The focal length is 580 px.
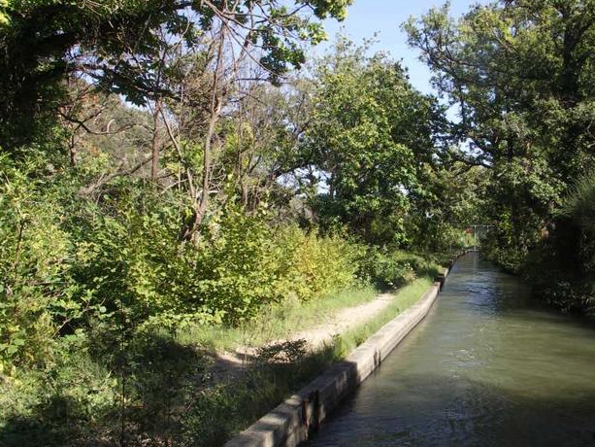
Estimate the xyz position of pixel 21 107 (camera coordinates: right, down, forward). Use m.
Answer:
(-4.62, -1.95, 9.99)

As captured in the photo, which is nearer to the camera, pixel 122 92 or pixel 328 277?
pixel 122 92

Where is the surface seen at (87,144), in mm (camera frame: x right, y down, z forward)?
(-5665, -2143, 16003)

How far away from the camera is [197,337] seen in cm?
879

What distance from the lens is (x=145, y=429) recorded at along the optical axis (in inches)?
175

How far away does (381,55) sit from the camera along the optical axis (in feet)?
77.8

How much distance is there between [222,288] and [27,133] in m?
4.39

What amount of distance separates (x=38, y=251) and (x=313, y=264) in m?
8.80

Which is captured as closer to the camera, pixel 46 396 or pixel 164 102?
pixel 46 396

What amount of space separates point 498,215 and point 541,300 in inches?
668

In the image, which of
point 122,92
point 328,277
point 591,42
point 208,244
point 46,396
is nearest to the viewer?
point 46,396

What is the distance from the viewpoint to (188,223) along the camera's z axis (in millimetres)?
9732

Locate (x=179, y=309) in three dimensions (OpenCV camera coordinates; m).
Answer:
(-1.79, 1.31, 8.86)

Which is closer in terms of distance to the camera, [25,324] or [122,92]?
[25,324]

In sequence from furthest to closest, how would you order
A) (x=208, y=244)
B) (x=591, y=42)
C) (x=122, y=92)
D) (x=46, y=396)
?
1. (x=591, y=42)
2. (x=122, y=92)
3. (x=208, y=244)
4. (x=46, y=396)

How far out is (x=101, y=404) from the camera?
533 centimetres

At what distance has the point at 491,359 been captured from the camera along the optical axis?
1084 centimetres

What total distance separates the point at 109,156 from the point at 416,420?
11.9 m

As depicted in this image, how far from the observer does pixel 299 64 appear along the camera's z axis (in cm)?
1066

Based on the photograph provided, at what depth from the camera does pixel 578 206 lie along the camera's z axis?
1534 cm

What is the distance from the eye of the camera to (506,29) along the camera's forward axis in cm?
2171

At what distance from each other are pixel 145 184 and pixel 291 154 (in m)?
9.58

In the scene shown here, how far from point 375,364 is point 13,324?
6.05m
